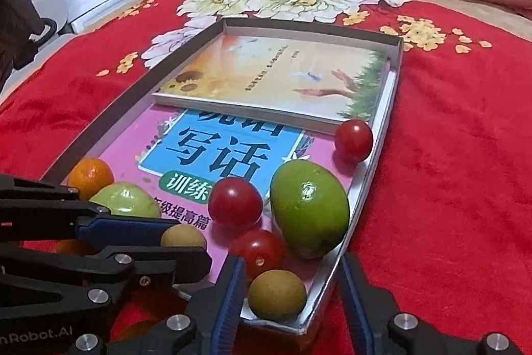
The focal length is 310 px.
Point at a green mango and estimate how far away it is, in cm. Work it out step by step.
Pixel: (308, 198)
Opposite edges: (288, 161), (331, 249)
Size in the image = sqrt((331 - 288)**2 + (249 - 161)**2) = 98 px
True size ~ 5.3 cm
Depth = focal length * true size / size in the image = 310 * 5.3 / 98 = 16.8 cm
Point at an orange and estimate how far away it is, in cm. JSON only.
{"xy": [89, 175], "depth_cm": 18.5}
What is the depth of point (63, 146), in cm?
27.2
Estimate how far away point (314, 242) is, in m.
0.151
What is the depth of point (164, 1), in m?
0.499
